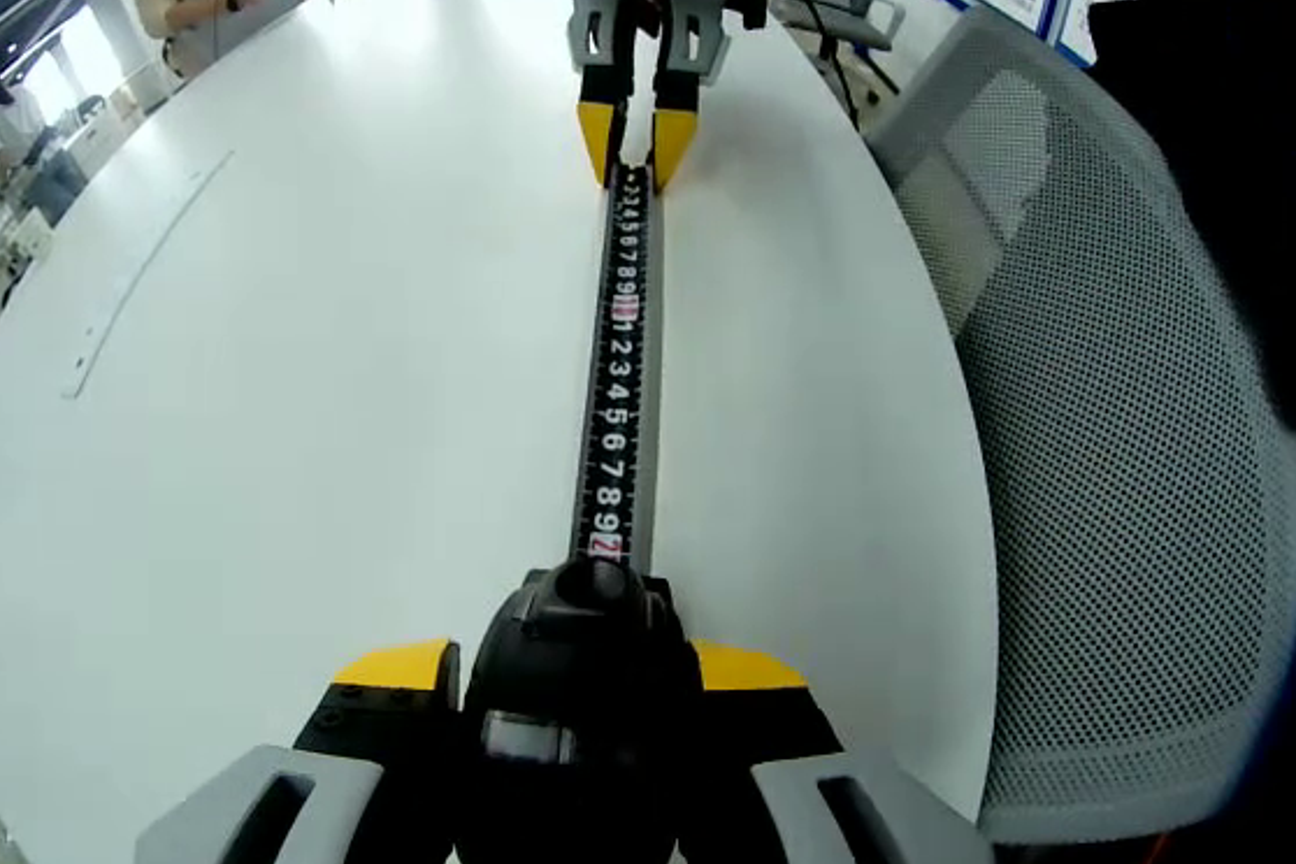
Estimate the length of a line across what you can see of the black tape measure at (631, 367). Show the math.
Physical size ≈ 2.6 cm
Endpoints: (593, 364), (657, 370)
Apparent size = √((657 - 593)² + (370 - 364)²) = 64 px
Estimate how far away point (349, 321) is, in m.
0.227
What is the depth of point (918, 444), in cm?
18.0
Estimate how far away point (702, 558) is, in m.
0.168
